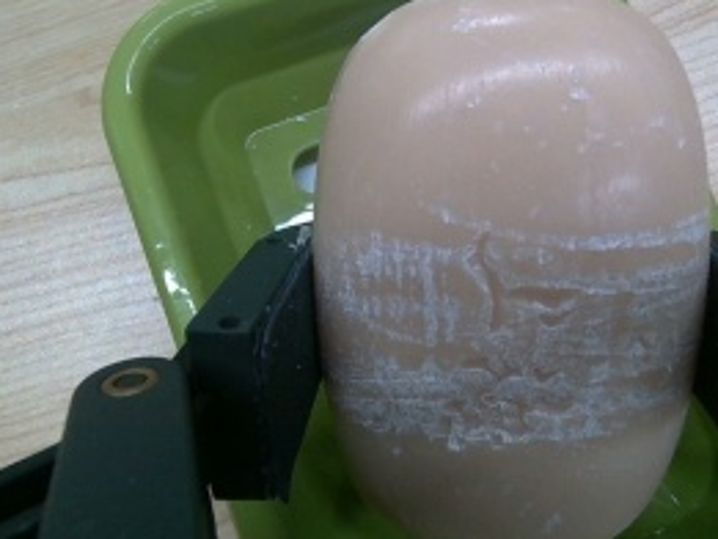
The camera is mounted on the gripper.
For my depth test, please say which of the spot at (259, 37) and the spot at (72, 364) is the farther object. The spot at (72, 364)
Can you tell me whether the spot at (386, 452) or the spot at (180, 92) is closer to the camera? The spot at (386, 452)
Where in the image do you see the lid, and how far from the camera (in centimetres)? No lid visible
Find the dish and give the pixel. (152, 108)
